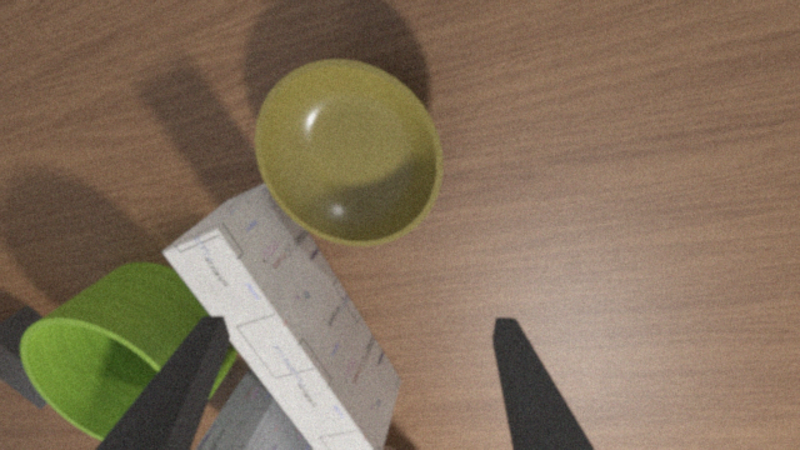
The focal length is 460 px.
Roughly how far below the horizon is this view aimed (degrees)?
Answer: About 59°
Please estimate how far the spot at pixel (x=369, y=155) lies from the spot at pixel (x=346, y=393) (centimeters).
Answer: About 13.0 centimetres
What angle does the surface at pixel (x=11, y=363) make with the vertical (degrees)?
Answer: About 89°
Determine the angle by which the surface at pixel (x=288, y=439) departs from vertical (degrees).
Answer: About 0°
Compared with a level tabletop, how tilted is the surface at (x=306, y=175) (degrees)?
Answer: About 43°
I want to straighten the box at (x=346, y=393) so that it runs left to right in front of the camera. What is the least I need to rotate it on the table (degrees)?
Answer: About 63°
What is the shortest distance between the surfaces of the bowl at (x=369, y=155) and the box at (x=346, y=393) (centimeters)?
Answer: About 1.0 centimetres
